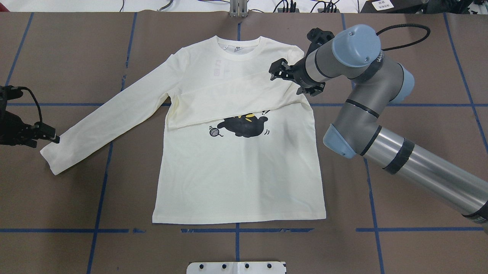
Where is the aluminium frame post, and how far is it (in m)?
(238, 9), 0.995 m
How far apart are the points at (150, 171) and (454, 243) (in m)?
0.909
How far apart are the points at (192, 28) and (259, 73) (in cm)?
32.7
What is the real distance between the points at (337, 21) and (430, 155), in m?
0.706
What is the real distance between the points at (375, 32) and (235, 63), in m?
0.536
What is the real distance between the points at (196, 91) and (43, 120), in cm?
50.5
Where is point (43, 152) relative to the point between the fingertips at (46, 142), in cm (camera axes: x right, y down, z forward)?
-2.8, 3.0, 2.4
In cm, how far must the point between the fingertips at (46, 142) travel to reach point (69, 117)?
11.1
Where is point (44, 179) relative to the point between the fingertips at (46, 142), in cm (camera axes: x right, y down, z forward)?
-0.7, 11.1, 0.1
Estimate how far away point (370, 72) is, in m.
0.520
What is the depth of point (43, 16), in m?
1.028
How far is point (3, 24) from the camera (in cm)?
100.2
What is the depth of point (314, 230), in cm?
76.2
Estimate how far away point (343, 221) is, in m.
0.769
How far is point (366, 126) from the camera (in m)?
0.545
